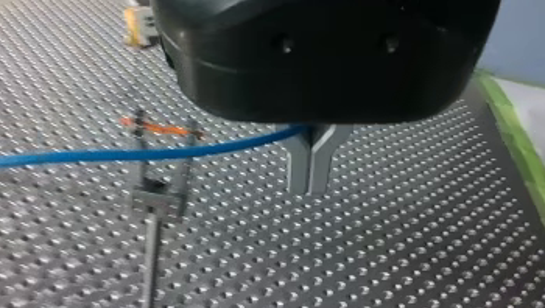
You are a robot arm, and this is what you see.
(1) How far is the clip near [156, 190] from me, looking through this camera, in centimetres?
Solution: Roughly 26.0 centimetres.
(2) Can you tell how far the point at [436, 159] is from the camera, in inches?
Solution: Roughly 23.0 inches.
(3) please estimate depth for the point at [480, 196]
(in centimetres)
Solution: Roughly 53.8 centimetres.
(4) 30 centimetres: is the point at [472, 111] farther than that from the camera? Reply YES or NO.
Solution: YES.
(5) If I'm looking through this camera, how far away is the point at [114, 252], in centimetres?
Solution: Roughly 37.4 centimetres.
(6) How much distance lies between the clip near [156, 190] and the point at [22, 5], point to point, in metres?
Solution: Roughly 0.610 metres.
